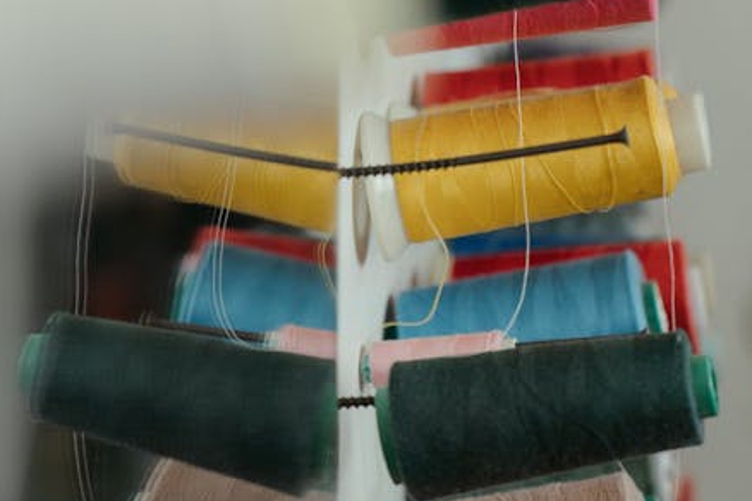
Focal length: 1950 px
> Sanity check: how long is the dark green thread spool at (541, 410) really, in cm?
about 11.0 centimetres
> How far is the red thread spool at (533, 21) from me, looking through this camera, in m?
about 0.716 metres
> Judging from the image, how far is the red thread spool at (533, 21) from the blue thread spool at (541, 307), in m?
about 0.111 metres
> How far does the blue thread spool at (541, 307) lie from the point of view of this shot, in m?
about 0.738 metres
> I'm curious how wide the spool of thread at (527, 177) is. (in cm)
about 4.4 centimetres
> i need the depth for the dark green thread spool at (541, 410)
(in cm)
about 63.4 centimetres
